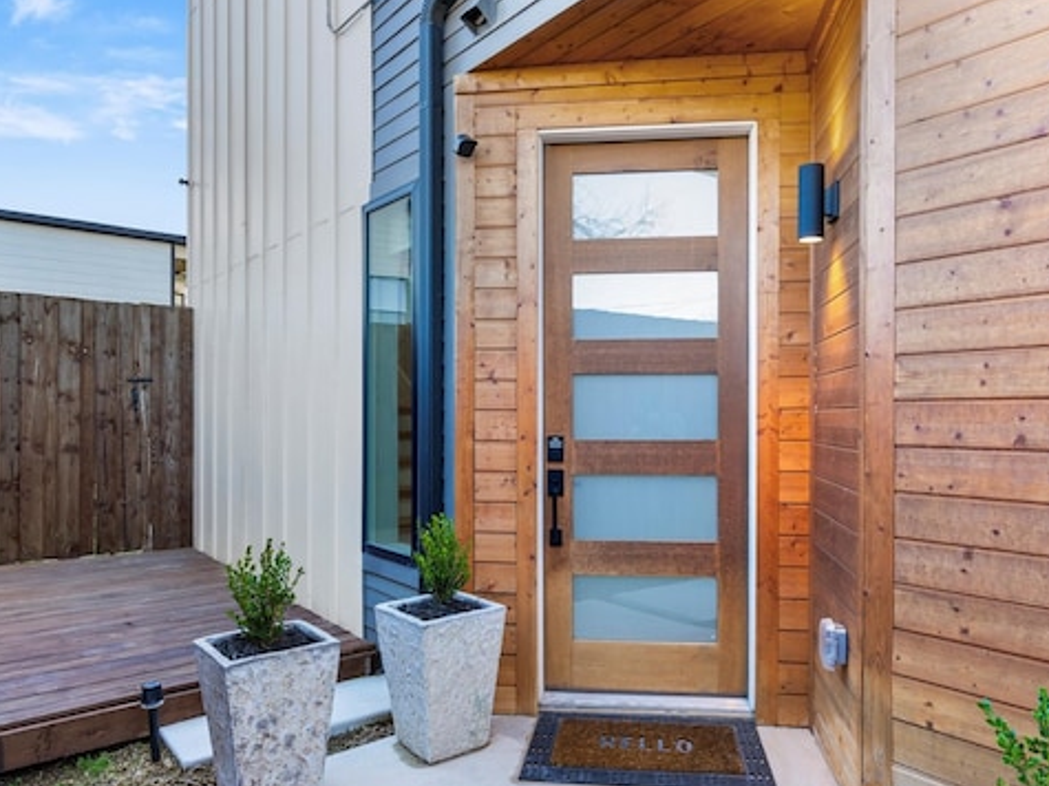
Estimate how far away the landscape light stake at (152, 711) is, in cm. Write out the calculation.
Endpoints: (152, 680), (152, 762)
True size ≈ 30.7 cm
Apparent size = 762 - 680 = 82 px
Focal length ≈ 700 px
Depth = focal length · true size / apparent size = 700 · 30.7 / 82 = 262.1 cm
